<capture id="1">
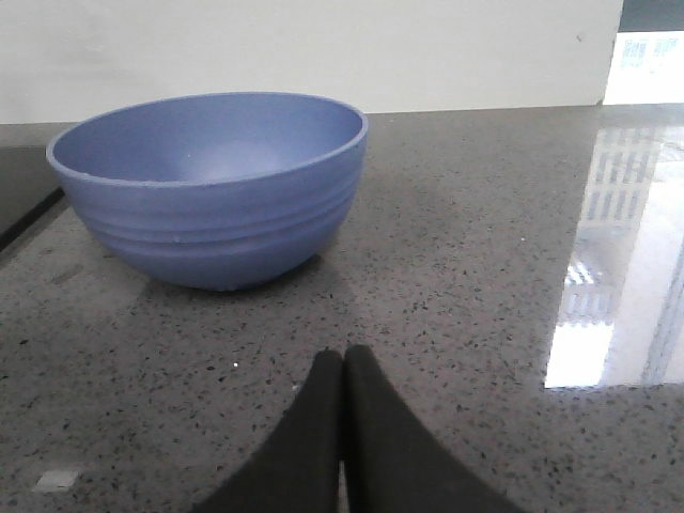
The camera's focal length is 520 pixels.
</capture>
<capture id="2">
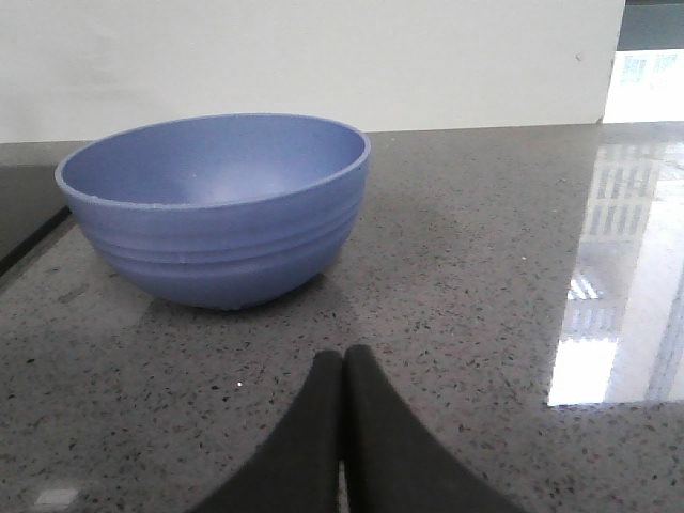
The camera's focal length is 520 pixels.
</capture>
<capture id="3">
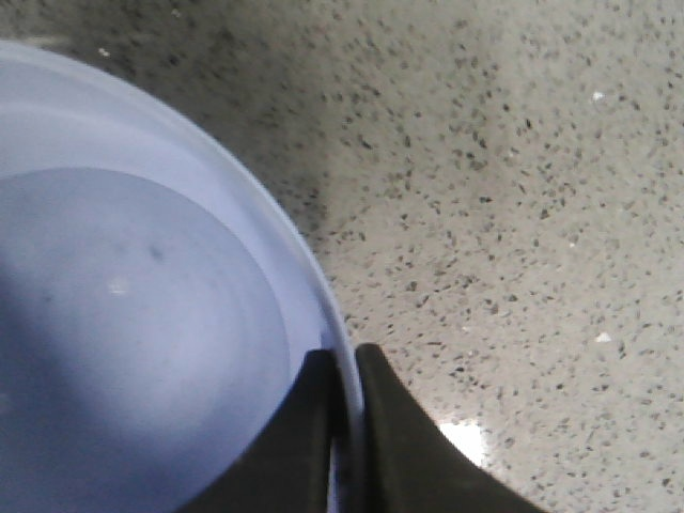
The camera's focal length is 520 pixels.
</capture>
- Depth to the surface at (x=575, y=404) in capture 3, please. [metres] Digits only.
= 0.174
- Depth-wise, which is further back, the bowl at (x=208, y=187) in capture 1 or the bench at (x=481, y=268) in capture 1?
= bench
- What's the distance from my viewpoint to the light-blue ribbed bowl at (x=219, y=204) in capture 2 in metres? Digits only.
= 0.197
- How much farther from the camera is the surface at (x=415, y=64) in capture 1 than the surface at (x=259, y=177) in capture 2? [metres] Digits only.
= 0.188
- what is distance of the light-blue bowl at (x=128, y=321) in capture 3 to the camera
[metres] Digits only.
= 0.151
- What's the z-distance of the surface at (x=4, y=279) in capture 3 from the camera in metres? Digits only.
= 0.145
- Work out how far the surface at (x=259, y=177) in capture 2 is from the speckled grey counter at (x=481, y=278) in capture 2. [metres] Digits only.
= 0.152
